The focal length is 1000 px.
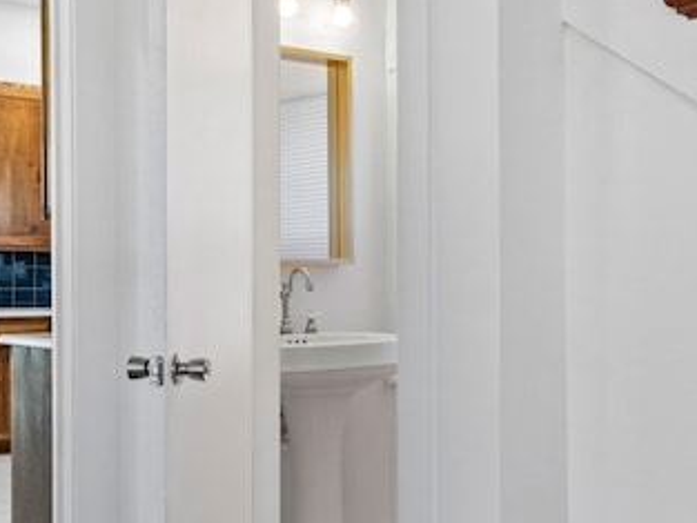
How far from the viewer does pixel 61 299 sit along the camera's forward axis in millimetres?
2995

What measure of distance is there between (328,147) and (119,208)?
106 centimetres

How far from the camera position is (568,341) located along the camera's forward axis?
1.91m

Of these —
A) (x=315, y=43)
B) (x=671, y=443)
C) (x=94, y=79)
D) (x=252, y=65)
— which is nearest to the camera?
(x=671, y=443)

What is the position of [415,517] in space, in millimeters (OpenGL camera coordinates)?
(133, -509, -1968)

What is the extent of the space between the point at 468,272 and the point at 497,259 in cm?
9

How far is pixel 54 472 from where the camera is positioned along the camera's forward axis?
302 cm

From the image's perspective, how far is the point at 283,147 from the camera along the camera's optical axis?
3.90m

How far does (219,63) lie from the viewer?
231 cm

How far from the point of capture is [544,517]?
1860 mm

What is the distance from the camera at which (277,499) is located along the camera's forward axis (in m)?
2.59

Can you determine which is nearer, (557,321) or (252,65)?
(557,321)

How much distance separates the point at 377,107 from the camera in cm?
394

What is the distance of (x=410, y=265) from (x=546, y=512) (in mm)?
541

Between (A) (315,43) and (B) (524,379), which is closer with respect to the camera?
(B) (524,379)

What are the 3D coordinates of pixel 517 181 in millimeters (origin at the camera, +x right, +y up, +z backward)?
(310, 146, -1829)

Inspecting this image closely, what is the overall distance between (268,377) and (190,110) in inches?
30.9

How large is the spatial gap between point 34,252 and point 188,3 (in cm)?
500

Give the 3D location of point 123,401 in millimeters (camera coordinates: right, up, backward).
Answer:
(-686, -428, -3026)

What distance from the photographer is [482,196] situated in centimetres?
184

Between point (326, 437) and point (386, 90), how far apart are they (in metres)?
1.50

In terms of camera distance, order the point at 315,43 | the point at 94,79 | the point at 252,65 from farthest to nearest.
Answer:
the point at 315,43, the point at 94,79, the point at 252,65

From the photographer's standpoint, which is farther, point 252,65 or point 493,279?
point 252,65
